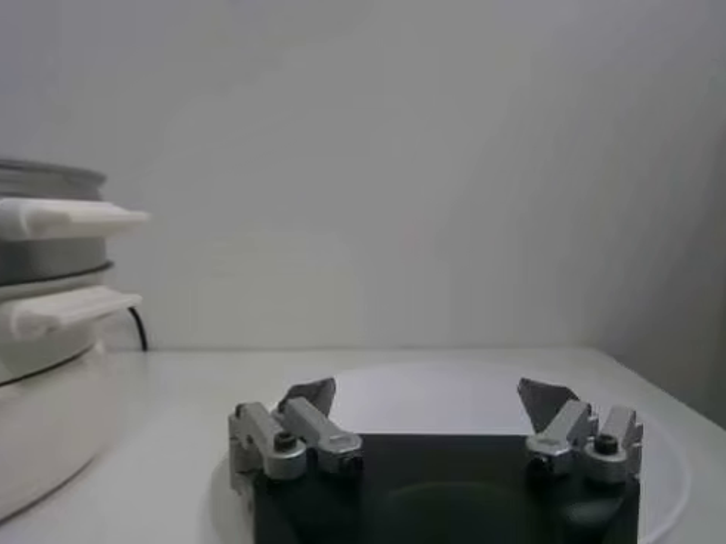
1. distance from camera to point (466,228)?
In camera coordinates, point (466,228) has a depth of 67.6 centimeters.
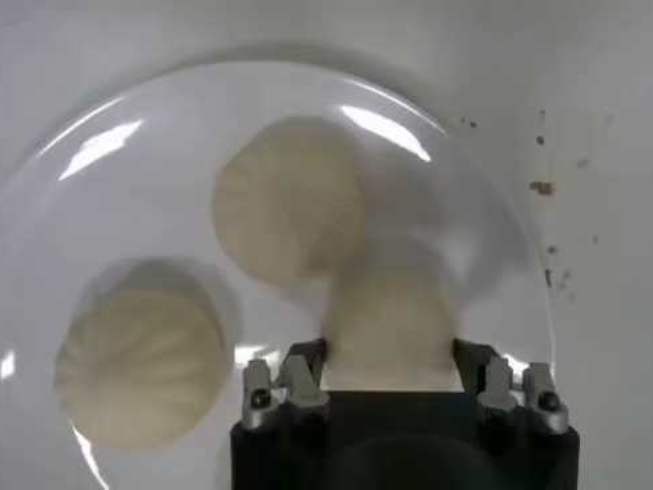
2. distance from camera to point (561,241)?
In camera coordinates, point (561,241) has a depth of 25.5 centimeters.
